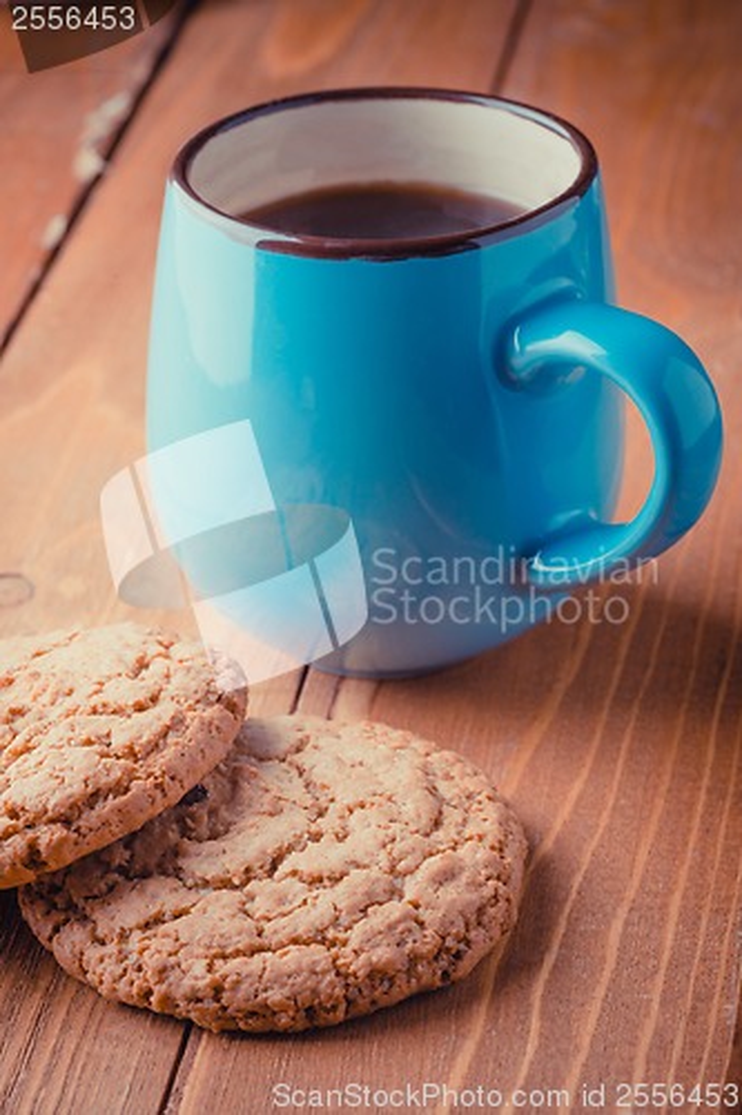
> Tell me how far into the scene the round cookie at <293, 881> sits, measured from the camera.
16.6 inches
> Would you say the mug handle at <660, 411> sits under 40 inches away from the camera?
Yes
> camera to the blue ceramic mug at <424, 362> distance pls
17.9 inches
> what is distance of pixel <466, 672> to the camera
19.7 inches
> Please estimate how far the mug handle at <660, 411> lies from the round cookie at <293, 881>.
4.3 inches
